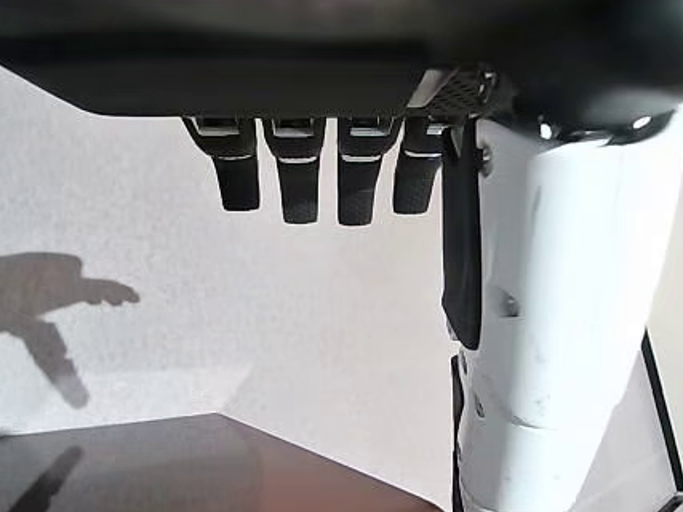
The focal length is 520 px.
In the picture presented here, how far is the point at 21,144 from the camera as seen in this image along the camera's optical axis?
0.579 metres

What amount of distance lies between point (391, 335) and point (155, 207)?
0.449 metres

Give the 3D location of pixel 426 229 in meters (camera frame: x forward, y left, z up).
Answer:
(1.025, -0.166, 0.052)

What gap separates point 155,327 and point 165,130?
26.8cm

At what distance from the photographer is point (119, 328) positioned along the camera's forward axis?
608 millimetres

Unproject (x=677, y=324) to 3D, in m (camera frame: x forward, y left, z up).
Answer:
(1.576, -1.007, -0.204)

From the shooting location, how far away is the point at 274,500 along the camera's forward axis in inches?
14.79

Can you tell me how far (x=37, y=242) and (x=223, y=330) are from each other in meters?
0.247

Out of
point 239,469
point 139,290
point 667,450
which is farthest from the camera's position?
point 667,450

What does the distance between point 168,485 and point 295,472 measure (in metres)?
0.101

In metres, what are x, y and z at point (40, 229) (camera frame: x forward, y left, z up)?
(0.574, 0.335, 0.029)

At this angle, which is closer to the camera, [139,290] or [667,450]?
[139,290]

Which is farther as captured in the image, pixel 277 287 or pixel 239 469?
pixel 277 287

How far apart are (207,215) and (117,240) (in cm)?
13.0

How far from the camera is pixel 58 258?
580 mm

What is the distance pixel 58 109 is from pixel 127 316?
0.852ft

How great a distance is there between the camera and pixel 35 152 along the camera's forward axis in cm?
58.7

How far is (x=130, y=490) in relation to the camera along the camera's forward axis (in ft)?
1.253

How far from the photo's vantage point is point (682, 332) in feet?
5.143

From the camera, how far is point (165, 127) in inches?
27.71

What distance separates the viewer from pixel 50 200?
587 mm

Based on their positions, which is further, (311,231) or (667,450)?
(667,450)

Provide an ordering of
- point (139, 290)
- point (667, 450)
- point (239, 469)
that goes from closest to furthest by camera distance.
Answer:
1. point (239, 469)
2. point (139, 290)
3. point (667, 450)
